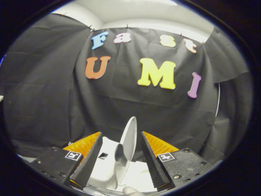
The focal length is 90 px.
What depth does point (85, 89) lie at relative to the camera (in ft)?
3.130

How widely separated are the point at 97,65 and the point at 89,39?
1.750ft

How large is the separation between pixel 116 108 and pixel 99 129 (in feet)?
1.410

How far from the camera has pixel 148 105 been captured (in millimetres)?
898

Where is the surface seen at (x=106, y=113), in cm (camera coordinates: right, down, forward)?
(-27.5, 20.8, 99.2)

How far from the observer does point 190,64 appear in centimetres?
76.2

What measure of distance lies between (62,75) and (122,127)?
3.225 ft

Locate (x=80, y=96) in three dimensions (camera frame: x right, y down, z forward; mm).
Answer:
(-633, -32, 981)

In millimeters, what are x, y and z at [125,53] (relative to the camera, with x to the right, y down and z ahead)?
(-44, -600, 912)

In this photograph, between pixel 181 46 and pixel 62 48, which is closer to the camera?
pixel 62 48

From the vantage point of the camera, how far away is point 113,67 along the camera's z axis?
941mm

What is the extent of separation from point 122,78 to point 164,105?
0.557 metres

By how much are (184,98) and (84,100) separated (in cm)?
116.2

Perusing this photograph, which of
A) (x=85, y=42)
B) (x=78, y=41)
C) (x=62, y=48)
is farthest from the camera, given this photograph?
(x=85, y=42)

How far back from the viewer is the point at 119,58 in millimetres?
928

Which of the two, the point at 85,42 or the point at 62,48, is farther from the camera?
the point at 85,42

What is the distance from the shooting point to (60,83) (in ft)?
2.350

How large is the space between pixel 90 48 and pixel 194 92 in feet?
4.713

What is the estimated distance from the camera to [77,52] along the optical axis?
0.783 meters

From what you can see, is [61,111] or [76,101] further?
[76,101]

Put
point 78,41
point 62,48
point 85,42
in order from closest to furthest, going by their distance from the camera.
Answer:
1. point 62,48
2. point 78,41
3. point 85,42

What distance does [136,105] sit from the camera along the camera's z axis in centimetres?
92.3

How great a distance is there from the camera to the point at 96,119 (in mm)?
1010
